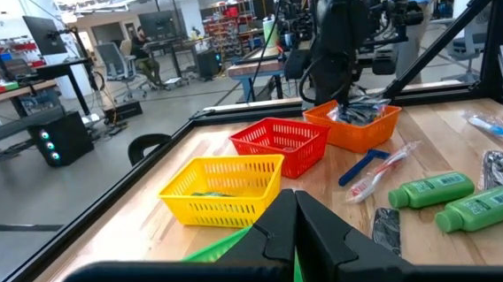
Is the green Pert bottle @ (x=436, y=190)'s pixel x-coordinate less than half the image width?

No

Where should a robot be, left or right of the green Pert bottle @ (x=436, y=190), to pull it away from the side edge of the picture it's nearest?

Left

